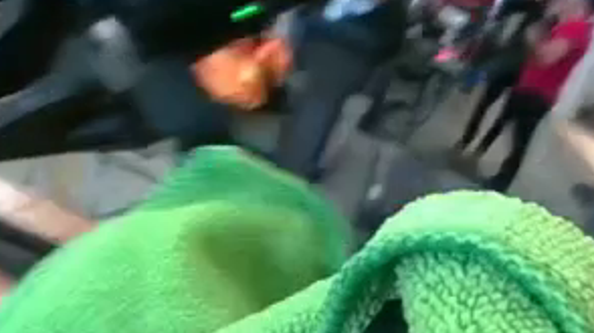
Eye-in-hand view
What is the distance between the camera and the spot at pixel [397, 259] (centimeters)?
Close to 9 cm.
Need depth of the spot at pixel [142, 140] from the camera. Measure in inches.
Close to 12 in.
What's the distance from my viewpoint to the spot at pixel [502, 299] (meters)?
0.08 m from the camera.
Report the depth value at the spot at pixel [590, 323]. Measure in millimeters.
The camera is 77 mm from the spot at pixel [590, 323].
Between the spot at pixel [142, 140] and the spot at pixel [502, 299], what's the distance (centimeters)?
It comes to 23 cm.
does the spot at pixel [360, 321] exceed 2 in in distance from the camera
Yes
